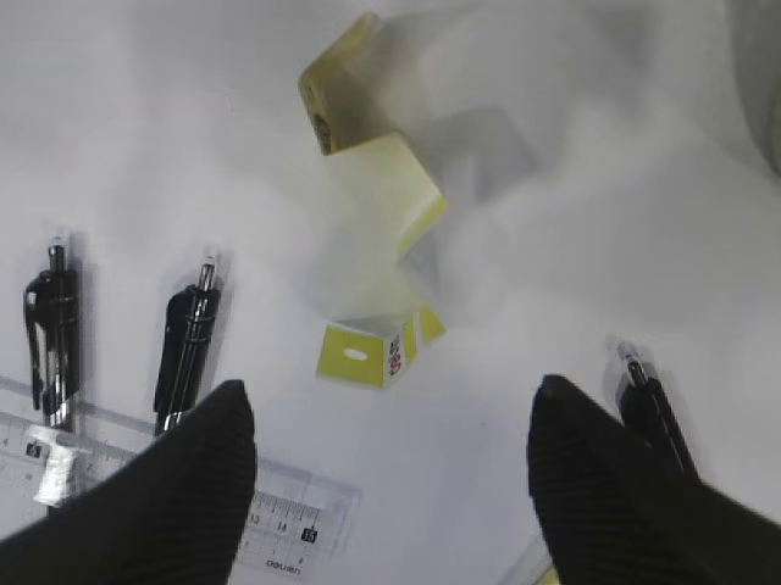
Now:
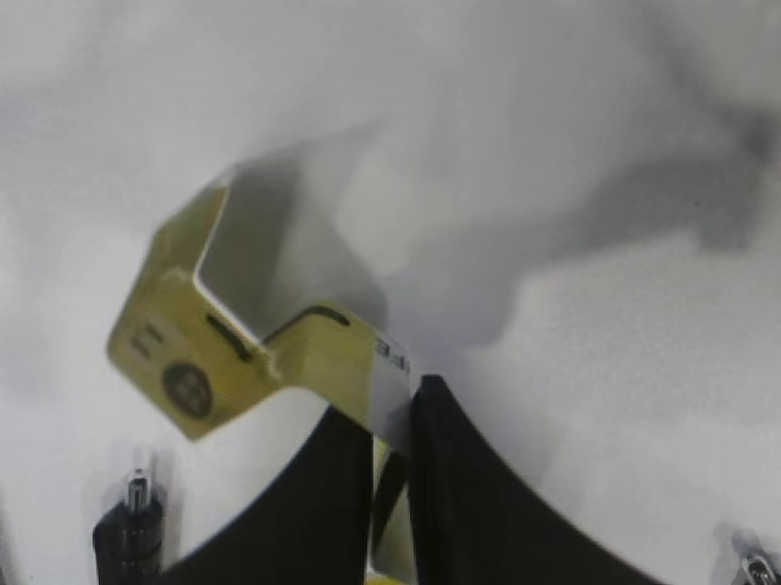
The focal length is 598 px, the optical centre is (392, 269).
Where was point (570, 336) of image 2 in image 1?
[514, 183]
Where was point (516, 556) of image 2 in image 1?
on the gripper
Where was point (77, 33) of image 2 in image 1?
out of view
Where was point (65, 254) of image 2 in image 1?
[183, 94]
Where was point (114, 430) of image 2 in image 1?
[193, 231]
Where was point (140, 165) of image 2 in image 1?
[245, 36]
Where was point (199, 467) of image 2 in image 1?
[250, 265]
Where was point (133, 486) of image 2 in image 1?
[204, 270]
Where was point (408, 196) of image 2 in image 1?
[417, 74]
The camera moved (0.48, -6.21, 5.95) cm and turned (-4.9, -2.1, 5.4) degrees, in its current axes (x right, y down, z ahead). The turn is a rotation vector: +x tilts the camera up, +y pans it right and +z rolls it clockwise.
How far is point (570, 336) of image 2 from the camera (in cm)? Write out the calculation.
Match in image 1: (514, 183)
Lens distortion: small
Without the rotation = (514, 183) rotated by (4.9, 2.1, -5.4) degrees = (528, 117)
Parallax in y = 117 - 336 = -219 px
Pixels from centre = 117 - 269 = -152 px
Depth = (focal length * move down - pixels from centre * move ahead) / parallax = (598 * (-6.21) - (-152) * 5.95) / (-219) = (-3713.58 - (-904.4)) / (-219) = -2809.18 / (-219) = 12.8 cm
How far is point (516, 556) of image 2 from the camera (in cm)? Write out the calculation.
Match in image 1: it moves with the camera, so can't triangulate
Estimated depth ≈ 6.3 cm
